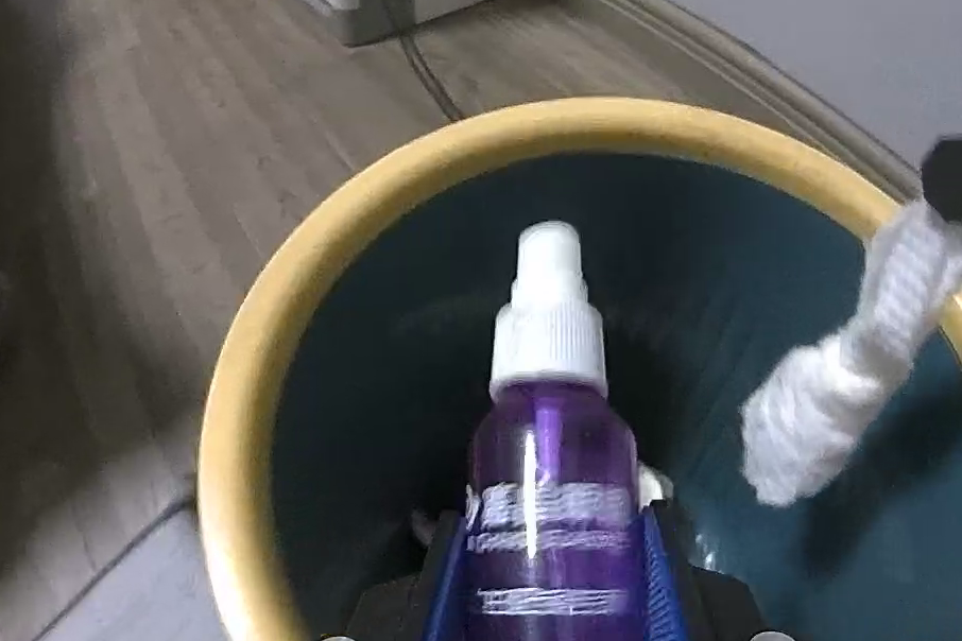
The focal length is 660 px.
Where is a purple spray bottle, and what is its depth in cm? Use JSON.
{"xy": [555, 640], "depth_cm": 9.5}
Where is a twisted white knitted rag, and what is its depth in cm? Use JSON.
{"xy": [879, 339], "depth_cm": 14.1}
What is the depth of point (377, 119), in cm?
62.9
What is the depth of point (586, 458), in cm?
10.9
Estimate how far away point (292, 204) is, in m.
0.564
